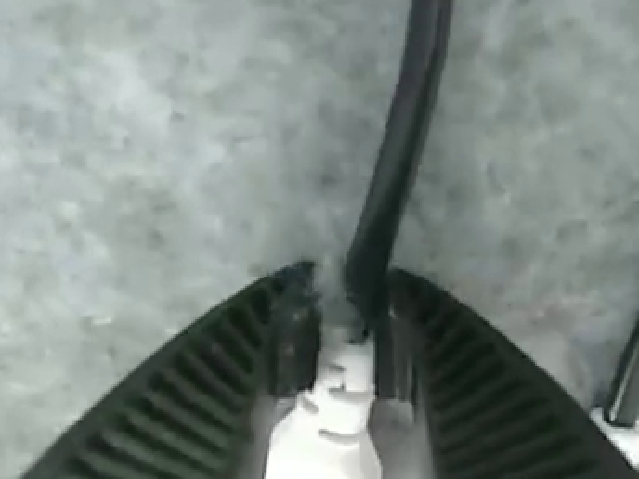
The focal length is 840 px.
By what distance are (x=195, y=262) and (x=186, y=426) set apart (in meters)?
0.03

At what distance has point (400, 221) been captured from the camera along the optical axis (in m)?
0.12

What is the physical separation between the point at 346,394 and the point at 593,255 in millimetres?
41

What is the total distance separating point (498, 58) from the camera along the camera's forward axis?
0.11 meters

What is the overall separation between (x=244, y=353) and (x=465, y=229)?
3.6 centimetres

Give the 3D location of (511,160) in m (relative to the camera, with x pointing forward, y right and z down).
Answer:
(0.113, 0.026, -0.011)

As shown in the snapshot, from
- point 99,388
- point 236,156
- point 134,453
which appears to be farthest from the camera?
point 99,388

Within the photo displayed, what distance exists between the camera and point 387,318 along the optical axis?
0.12 metres

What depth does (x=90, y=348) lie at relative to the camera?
0.451 feet

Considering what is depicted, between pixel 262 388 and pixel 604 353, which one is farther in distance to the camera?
pixel 604 353

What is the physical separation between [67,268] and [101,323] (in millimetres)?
11

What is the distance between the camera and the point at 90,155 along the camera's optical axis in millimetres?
120

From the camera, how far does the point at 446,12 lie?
10.1 centimetres

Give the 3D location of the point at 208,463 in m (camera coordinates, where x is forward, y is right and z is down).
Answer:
(0.094, -0.012, 0.024)

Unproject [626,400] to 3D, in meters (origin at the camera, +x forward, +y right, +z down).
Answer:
(0.129, 0.047, 0.024)

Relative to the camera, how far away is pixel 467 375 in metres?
0.10

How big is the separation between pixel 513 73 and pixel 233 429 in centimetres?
5.6

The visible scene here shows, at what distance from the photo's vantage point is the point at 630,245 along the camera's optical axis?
0.388 ft

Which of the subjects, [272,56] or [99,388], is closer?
[272,56]

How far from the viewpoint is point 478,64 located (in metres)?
0.11

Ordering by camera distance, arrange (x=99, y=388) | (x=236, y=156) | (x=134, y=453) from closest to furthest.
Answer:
(x=134, y=453)
(x=236, y=156)
(x=99, y=388)

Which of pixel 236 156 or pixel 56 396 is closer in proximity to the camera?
pixel 236 156
